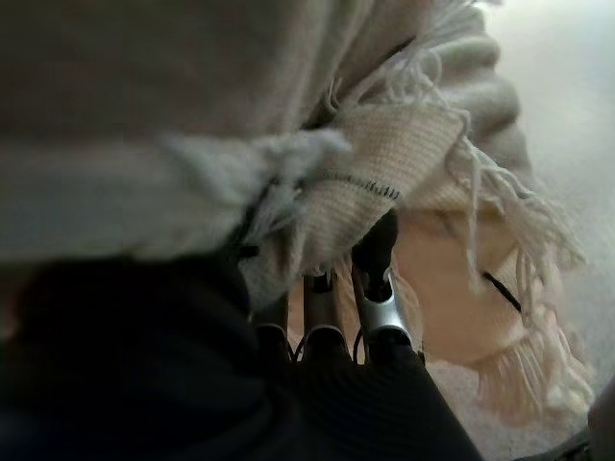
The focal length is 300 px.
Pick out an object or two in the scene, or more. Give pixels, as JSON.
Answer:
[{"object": "frayed fringe", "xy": [532, 276]}]

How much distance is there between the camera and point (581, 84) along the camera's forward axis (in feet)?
1.56

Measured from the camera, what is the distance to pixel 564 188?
385 mm

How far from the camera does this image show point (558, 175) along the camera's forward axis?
0.40 metres
